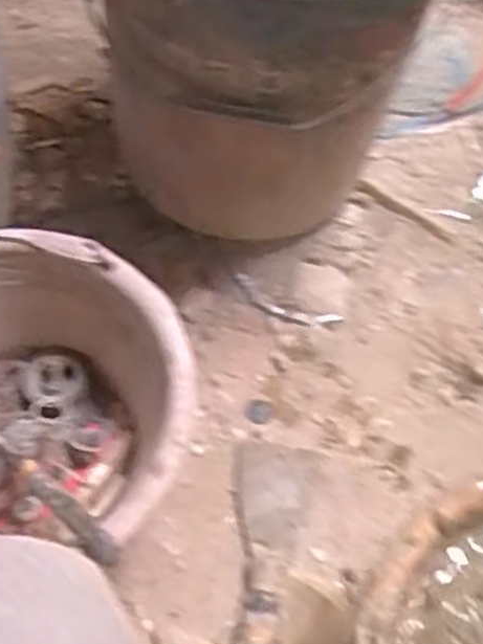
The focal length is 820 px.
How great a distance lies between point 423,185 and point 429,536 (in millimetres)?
445

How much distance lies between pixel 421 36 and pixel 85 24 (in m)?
0.39

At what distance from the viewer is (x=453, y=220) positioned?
846 millimetres

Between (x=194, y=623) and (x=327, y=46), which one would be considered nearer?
(x=327, y=46)

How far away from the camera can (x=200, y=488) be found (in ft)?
2.29

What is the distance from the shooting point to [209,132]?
665 millimetres

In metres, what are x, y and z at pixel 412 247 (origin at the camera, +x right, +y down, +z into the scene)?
(0.174, -0.076, 0.834)

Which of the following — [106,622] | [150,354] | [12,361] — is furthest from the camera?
[12,361]

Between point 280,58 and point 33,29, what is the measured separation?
1.556 ft

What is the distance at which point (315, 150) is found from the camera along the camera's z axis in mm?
696

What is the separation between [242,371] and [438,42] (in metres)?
0.46

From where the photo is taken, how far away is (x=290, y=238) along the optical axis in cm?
80.7

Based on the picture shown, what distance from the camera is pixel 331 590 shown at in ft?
2.16

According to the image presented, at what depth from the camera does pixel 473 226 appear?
2.759 feet

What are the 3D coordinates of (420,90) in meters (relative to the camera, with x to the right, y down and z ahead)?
(0.202, -0.260, 0.898)

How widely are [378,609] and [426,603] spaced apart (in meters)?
0.04

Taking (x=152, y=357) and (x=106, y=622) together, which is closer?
(x=106, y=622)

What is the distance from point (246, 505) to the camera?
26.84 inches

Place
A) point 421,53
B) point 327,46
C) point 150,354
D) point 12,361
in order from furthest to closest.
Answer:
point 421,53
point 12,361
point 150,354
point 327,46

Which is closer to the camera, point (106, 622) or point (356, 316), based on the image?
point (106, 622)

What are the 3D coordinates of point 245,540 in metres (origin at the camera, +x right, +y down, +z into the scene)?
(0.004, 0.170, 0.677)

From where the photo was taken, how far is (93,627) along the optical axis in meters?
0.32

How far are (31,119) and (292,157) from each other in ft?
1.06
